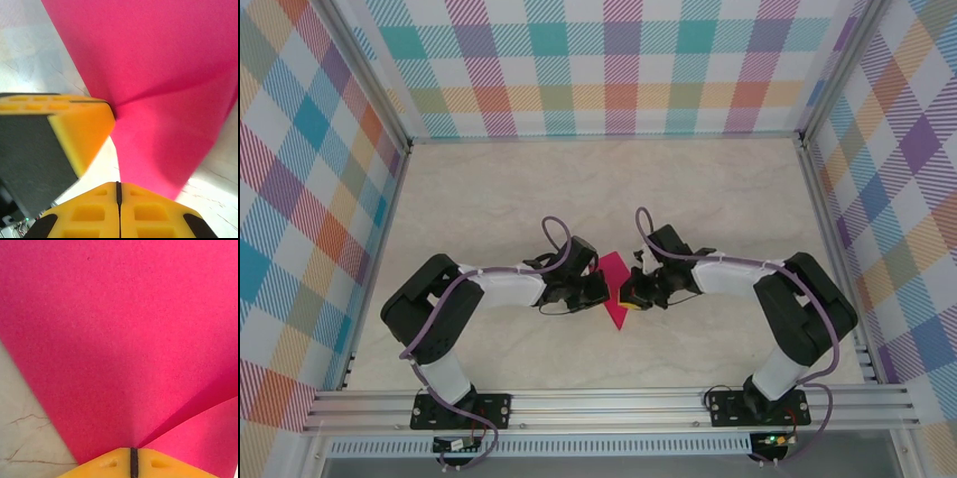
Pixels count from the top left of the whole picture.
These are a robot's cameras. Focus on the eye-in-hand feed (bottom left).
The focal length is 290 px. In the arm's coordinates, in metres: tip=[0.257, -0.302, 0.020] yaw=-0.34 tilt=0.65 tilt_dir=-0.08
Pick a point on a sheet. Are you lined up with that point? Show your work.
Sheet: at (123, 290)
Spot straight below the gripper: (129, 460)
Error right in the picture ≈ -0.003 m
Error up in the picture ≈ 0.055 m
Picture right, in the arm's axes = (cos(yaw), sin(yaw)) = (cos(-0.34), sin(-0.34)) = (0.943, -0.333)
Picture up, in the arm's axes = (-sin(yaw), cos(yaw)) = (0.333, 0.943)
Move = error right × picture right + error up × picture up = -0.003 × (0.943, -0.333) + 0.055 × (0.333, 0.943) = (0.015, 0.053) m
Goal = tip + move = (0.257, -0.302) + (0.015, 0.053) = (0.272, -0.249) m
Distance to move = √(0.015² + 0.053²) = 0.055 m
Lined up (within 0.02 m)? 0.055 ≥ 0.02, so no
